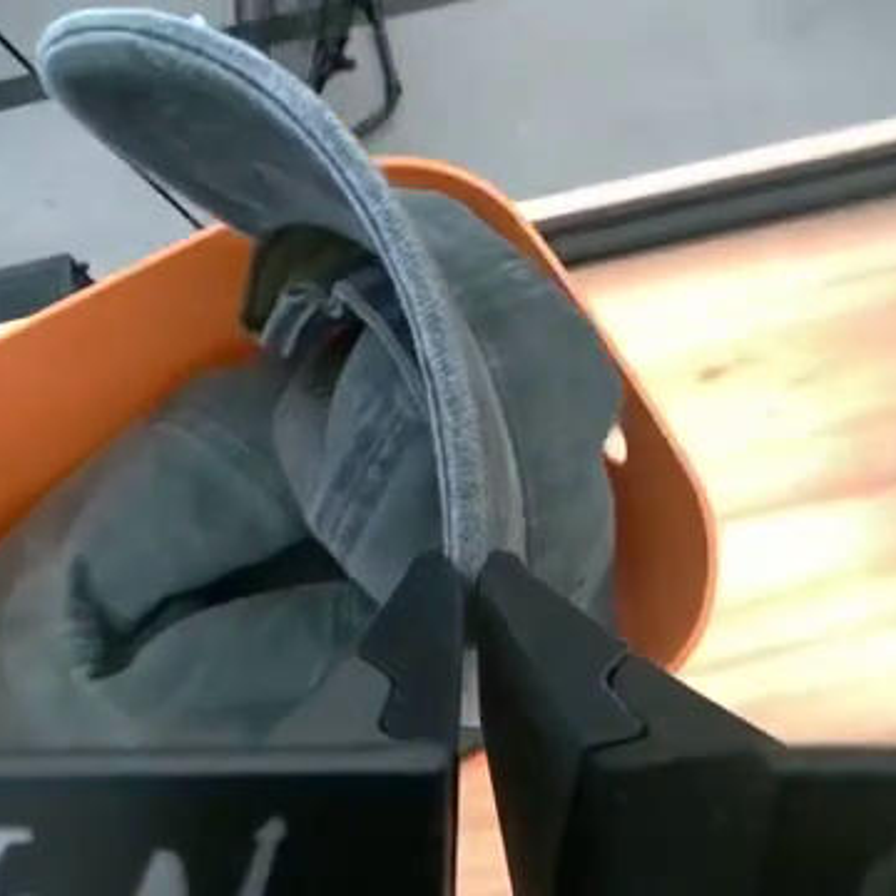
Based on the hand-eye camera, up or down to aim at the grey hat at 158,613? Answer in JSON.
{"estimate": "down"}
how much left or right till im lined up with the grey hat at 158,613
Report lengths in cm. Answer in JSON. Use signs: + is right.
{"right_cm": -9.1}
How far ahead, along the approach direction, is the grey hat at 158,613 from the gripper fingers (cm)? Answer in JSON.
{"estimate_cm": 14.3}
